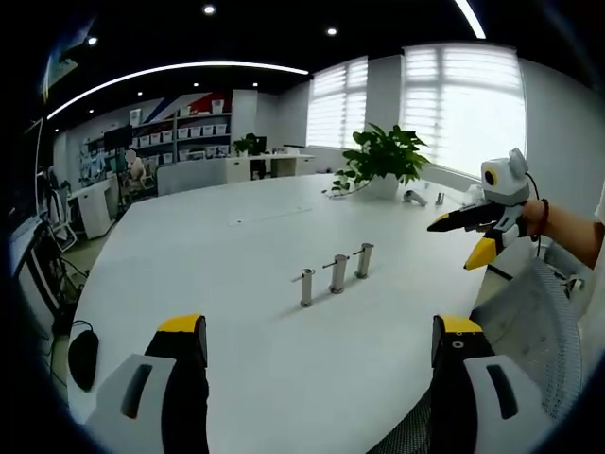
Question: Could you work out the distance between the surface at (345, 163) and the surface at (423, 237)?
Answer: approx 10 ft

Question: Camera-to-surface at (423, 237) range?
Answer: Around 2 ft.

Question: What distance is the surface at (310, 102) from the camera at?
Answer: It's 13 ft away.

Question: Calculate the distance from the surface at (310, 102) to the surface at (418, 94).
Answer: About 9 ft, straight-line.

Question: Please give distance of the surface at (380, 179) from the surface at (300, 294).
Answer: 2 ft

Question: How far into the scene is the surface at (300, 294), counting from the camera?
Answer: 1 ft or so.

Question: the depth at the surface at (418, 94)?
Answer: Around 6 ft.

